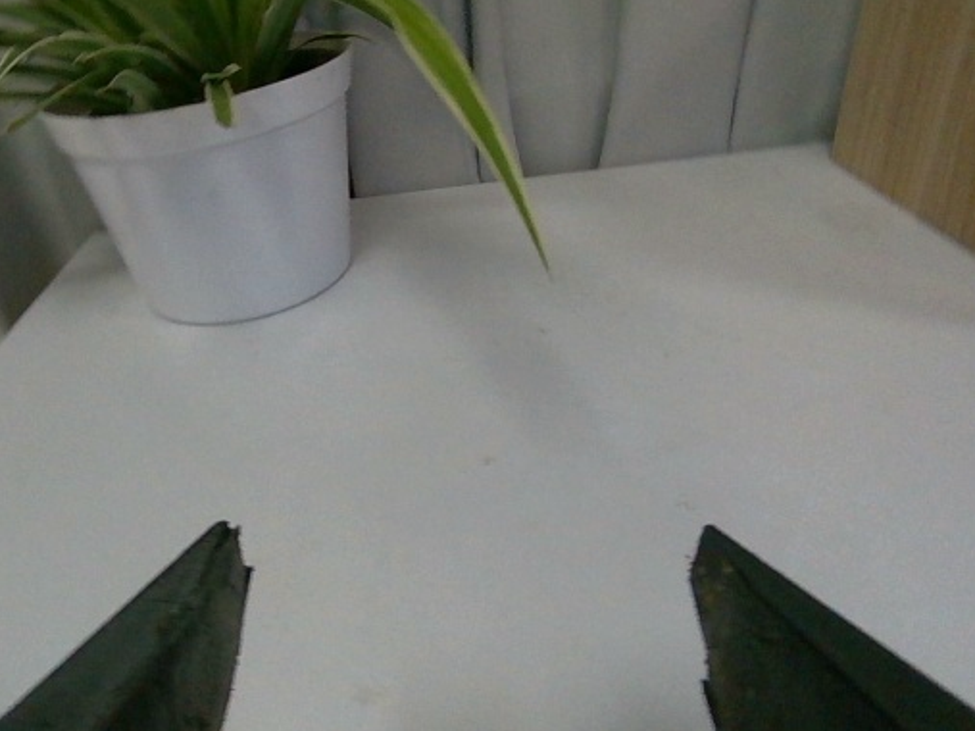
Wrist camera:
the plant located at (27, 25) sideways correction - Left: 19.2 centimeters.
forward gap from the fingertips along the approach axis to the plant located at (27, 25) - 36.1 centimeters.
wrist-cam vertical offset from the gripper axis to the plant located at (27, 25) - Up: 4.4 centimeters.
